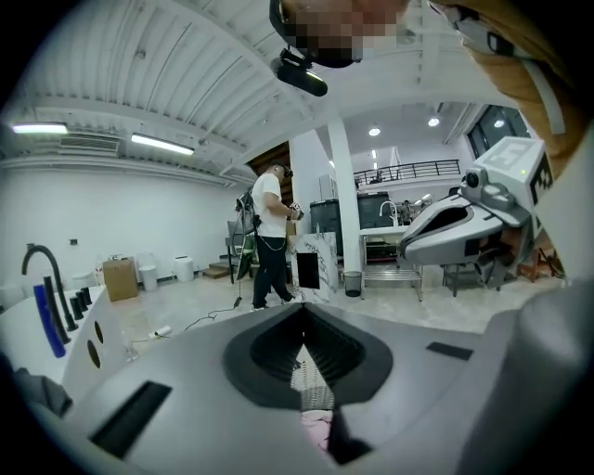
**in the picture how much farther away the surface at (360, 135) is than the surface at (200, 322)
Report lengths in m. Number only.**
4.27

**Tell me the distance between the camera and the person seen at (270, 236). Report lengths in m. Number only.**
1.25

**Which is at a greater distance from the camera, the surface at (373, 205) or the surface at (392, 279)?**
surface at (373, 205)

**Verify: the surface at (331, 242) has smaller depth from the camera than the surface at (398, 146).**
yes

**Give me the depth of the surface at (316, 265). Report lengths in m. Number only.**
1.56

